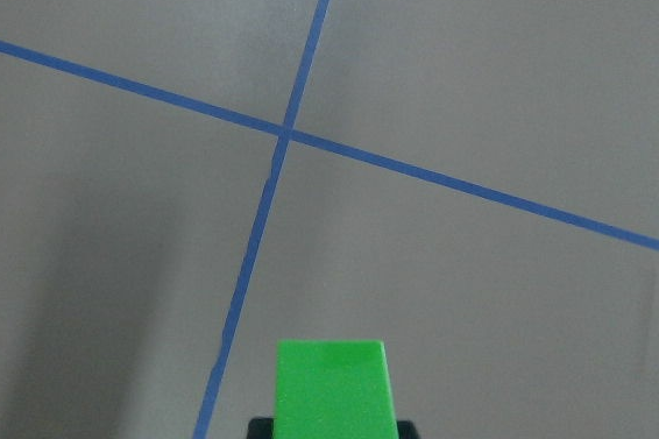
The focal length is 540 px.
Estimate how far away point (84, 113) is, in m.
0.463
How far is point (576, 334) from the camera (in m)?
0.483
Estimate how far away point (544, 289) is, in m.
0.488
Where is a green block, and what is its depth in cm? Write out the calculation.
Location: (334, 393)
Edge pixels: (276, 389), (390, 389)
Span in pixels = 390 - 276 = 114 px
Real span ≈ 3.2 cm
Depth = focal length * real span / span in pixels = 540 * 3.2 / 114 = 15.2 cm
